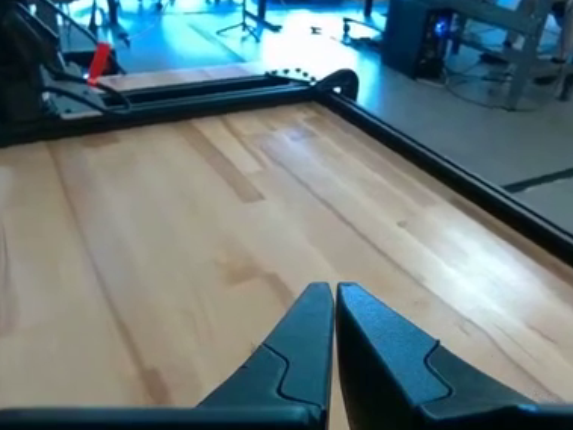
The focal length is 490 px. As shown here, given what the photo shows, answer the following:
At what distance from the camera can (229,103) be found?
0.627 meters

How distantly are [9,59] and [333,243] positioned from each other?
36.5cm

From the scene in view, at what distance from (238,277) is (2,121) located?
0.333 m

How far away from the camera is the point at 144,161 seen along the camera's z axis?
20.13 inches

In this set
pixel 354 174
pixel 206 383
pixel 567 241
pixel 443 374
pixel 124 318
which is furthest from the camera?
pixel 354 174

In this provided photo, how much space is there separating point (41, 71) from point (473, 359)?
486 millimetres

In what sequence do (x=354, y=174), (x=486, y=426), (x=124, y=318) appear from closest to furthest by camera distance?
(x=486, y=426) < (x=124, y=318) < (x=354, y=174)

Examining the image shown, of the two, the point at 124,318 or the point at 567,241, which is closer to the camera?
the point at 124,318

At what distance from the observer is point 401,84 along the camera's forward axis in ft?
10.795

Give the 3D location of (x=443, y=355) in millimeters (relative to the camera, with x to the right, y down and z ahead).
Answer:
(23, 20, 71)

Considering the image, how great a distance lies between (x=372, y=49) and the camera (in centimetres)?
388.3

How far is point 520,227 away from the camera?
44.3 cm

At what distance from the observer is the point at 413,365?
0.067 m

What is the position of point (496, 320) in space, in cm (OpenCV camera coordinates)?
(15.2, 7.6, 35.0)

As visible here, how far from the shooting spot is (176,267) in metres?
0.376

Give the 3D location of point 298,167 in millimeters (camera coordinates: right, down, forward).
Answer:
(13, -50, 523)

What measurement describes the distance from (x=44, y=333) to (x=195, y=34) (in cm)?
380.8

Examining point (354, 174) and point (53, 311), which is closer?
point (53, 311)

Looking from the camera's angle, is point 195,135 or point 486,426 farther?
point 195,135

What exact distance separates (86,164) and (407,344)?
0.482 metres

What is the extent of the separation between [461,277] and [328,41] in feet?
12.511

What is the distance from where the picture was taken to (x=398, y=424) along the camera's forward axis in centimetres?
6.5

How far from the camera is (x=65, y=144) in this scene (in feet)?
1.748
